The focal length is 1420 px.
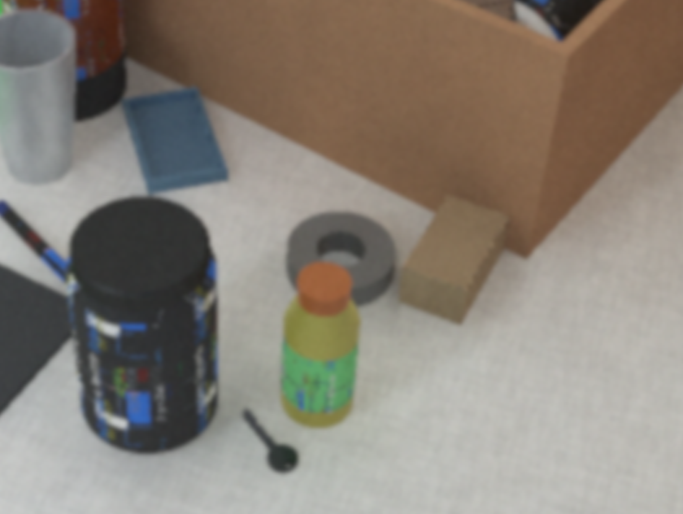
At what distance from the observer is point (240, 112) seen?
105.4 centimetres

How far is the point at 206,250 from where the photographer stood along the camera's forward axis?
761mm

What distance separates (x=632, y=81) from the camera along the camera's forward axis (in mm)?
982

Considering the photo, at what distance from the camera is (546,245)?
3.206ft

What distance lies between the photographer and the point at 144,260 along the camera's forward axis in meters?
0.753

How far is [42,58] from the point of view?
0.974 meters

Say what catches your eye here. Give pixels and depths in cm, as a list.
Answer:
- cup (29, 94): 92.2 cm
- tray (175, 141): 102.7 cm
- bottle (320, 349): 80.6 cm
